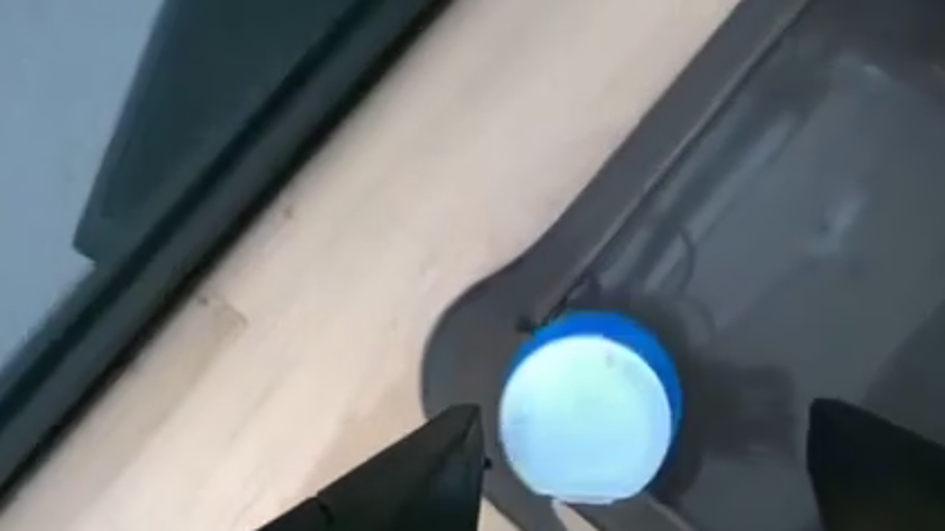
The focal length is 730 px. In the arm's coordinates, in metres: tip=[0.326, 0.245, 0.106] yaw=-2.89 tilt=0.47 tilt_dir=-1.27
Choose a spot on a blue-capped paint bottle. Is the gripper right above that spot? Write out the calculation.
Blue-capped paint bottle: at (590, 408)
Spot straight below the gripper: (639, 424)
Gap right in the picture: about -0.007 m
Gap up in the picture: about 0.003 m
Picture right, in the arm's axes = (cos(yaw), sin(yaw)) = (cos(-2.89), sin(-2.89)) = (-0.969, -0.249)
Picture up, in the arm's axes = (-sin(yaw), cos(yaw)) = (0.249, -0.969)
Move = gap right * picture right + gap up * picture up = -0.007 * (-0.969, -0.249) + 0.003 * (0.249, -0.969) = (0.008, -0.001) m
Target = tip + move = (0.326, 0.245) + (0.008, -0.001) = (0.334, 0.244) m
Distance to move = sqrt(0.008^2 + (-0.001)^2) = 0.008 m
Lined up (within 0.02 m)? 0.008 < 0.02, so yes
